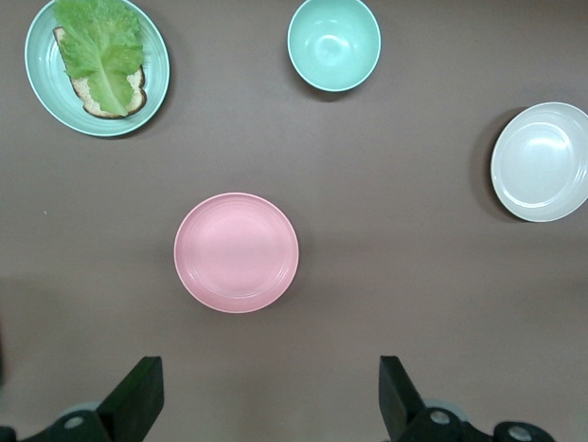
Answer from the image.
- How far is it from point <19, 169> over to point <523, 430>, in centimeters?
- Estimated: 68.8 centimeters.
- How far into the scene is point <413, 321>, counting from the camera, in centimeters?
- Depth: 65.1 centimeters.
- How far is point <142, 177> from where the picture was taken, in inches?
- Around 22.9 inches.
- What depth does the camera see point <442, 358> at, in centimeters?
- Approximately 66.7 centimeters.
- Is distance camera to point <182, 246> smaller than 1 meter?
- yes
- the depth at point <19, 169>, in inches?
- It's 22.2 inches away.
